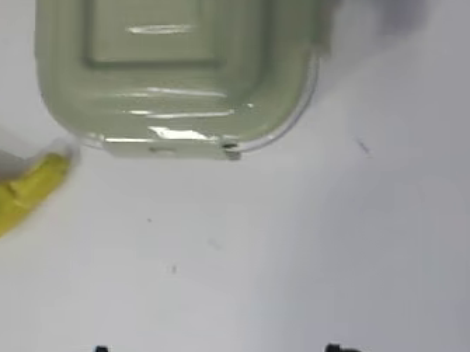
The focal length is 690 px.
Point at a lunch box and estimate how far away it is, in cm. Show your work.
Position in the image: (176, 39)
Opposite edges: (35, 50), (324, 50)
Size in pixels = 324 - 35 = 289 px
Real size: about 10.2 cm
Distance = focal length * real size / size in pixels = 690 * 10.2 / 289 = 24.4 cm
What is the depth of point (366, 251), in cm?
26.6
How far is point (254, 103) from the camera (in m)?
0.219
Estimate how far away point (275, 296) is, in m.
0.280
